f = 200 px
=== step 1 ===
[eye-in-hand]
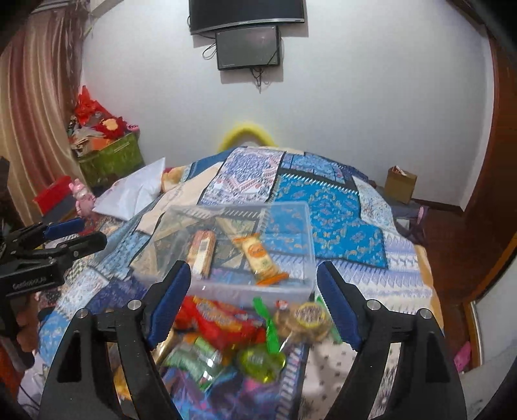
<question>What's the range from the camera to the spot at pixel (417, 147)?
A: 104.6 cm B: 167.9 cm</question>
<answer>A</answer>
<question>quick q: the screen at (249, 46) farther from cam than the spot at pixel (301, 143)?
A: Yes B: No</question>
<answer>B</answer>
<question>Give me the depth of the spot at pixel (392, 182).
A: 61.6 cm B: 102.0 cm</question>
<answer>B</answer>
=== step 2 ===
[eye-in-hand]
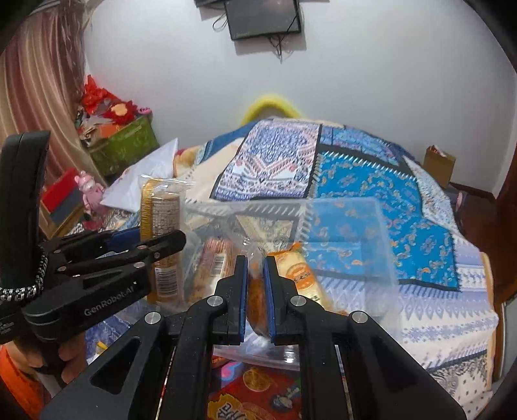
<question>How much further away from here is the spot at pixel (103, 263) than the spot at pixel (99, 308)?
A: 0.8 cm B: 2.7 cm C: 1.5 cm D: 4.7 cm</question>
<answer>B</answer>
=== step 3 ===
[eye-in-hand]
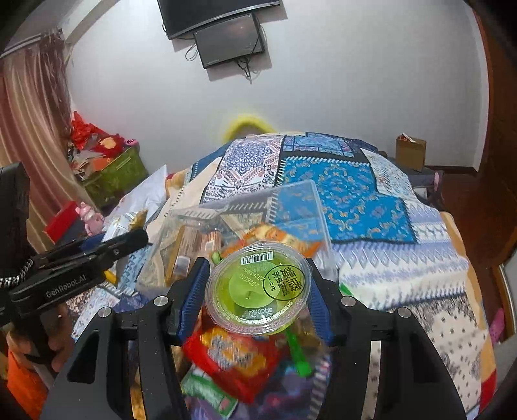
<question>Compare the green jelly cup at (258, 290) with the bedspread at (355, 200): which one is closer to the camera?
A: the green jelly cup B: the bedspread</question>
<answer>A</answer>
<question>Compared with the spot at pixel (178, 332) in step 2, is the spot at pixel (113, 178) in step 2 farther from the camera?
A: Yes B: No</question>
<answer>A</answer>
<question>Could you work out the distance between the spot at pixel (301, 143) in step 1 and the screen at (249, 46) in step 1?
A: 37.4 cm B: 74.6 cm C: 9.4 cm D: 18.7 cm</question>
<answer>B</answer>
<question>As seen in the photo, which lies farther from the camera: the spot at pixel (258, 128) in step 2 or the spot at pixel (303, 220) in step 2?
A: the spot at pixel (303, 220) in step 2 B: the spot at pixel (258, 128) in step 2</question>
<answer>B</answer>
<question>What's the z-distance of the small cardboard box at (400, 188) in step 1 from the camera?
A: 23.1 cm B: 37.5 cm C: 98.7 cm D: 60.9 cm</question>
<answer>C</answer>
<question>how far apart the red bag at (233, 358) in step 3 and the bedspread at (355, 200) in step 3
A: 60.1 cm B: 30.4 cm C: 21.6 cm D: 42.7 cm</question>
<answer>B</answer>
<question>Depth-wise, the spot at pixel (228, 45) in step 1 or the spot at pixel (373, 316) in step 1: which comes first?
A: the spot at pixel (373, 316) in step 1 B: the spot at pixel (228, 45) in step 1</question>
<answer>A</answer>
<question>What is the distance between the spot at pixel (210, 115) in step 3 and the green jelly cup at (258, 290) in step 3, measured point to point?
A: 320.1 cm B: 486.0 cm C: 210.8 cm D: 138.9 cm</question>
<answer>D</answer>
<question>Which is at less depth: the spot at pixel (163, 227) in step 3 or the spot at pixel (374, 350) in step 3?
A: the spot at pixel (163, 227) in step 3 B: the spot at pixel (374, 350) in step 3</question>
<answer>B</answer>
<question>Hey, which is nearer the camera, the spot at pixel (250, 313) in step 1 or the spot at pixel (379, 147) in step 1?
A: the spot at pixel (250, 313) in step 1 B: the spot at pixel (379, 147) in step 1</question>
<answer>A</answer>
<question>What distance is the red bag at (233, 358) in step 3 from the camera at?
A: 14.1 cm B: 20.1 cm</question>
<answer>A</answer>
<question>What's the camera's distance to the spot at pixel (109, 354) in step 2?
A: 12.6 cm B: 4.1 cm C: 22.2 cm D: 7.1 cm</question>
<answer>B</answer>
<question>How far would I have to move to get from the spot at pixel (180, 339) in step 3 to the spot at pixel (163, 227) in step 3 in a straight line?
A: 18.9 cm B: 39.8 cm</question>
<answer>B</answer>
